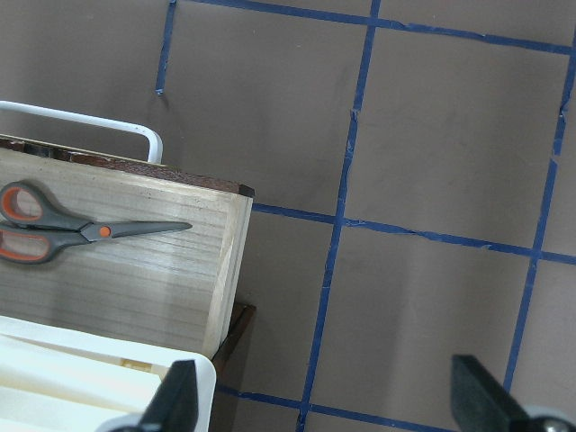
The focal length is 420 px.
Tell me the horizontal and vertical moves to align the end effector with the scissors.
25.4cm to the left, 2.2cm up
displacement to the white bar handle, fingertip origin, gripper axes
13.1cm to the left, 9.4cm up, 21.5cm forward
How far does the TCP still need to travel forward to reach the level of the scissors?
~24.9cm
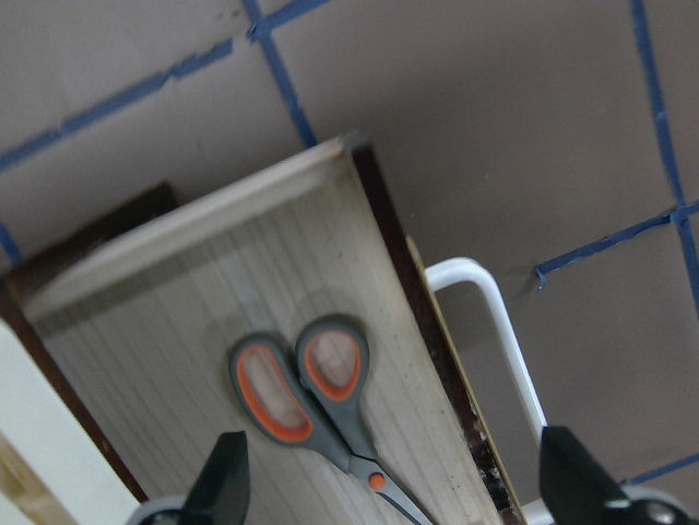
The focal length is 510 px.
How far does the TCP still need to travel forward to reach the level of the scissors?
~12.2cm
